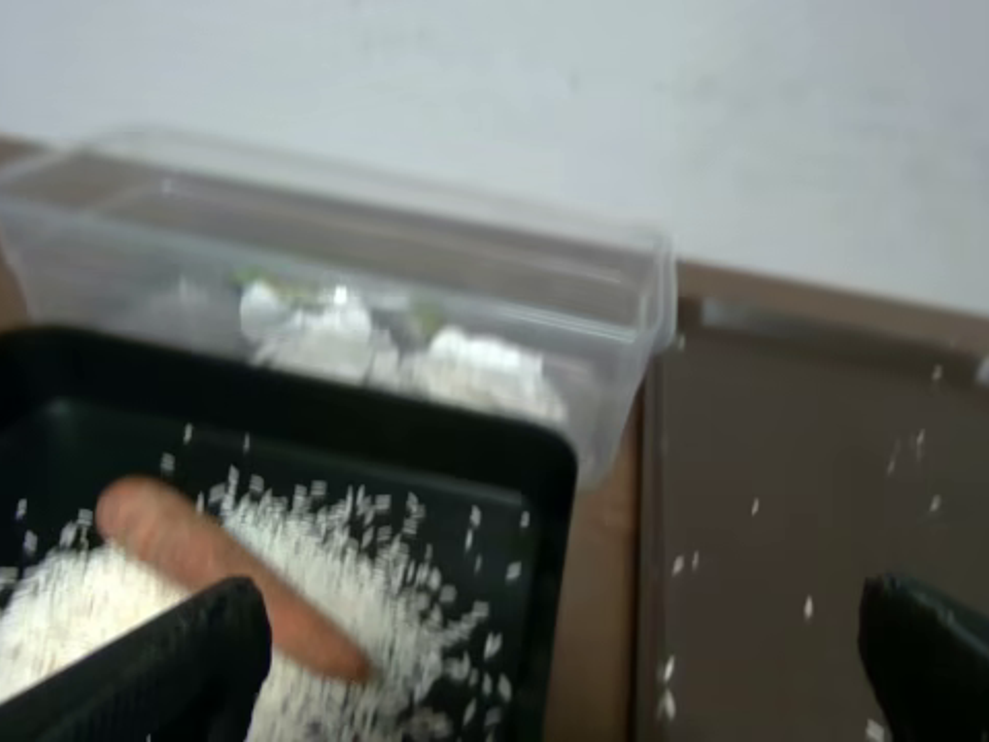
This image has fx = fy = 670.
Input: does the carrot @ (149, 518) fall within 340 mm of gripper tips
Answer in JSON.
Output: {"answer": true}
Input: How far forward must the end effector still travel before its fingertips draw even with the dark brown serving tray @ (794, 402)? (Unit: mm) Answer in JSON.
Output: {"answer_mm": 313}
Input: How far to the left or right of where the gripper is pointing is the dark brown serving tray? (Unit: mm) Answer in JSON. Count right as positive.
Output: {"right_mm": 154}
